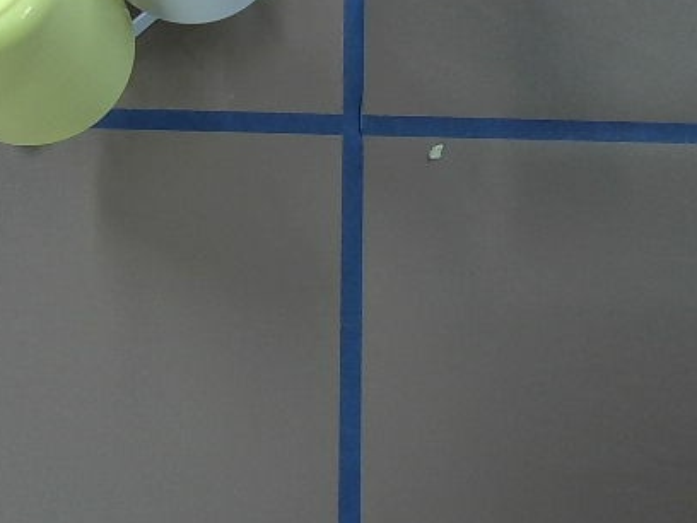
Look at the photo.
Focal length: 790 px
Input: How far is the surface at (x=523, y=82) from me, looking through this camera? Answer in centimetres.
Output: ~37.8 centimetres
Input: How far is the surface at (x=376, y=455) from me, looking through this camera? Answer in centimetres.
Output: ~36.1 centimetres
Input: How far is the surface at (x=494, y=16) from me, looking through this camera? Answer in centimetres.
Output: ~37.8 centimetres
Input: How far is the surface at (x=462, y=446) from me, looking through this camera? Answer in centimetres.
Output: ~36.5 centimetres
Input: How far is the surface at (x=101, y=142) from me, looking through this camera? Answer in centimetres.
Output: ~35.5 centimetres
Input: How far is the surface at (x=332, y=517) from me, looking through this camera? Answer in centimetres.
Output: ~35.7 centimetres
